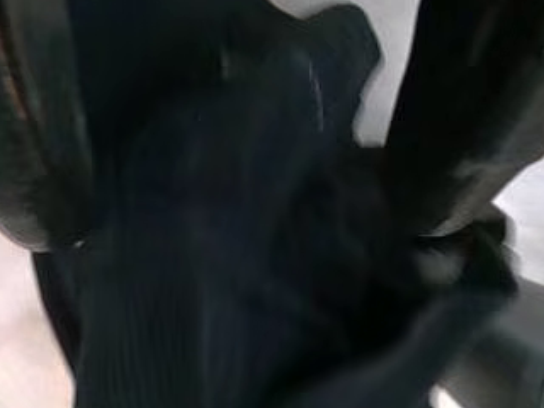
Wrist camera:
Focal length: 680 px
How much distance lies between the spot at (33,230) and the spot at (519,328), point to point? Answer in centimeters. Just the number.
27.2

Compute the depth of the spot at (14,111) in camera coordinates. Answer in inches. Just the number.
2.6

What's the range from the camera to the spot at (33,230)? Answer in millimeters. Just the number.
87

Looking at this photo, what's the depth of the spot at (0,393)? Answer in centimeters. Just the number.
91.2

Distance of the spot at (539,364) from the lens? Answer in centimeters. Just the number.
29.3

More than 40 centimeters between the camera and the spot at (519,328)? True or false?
false

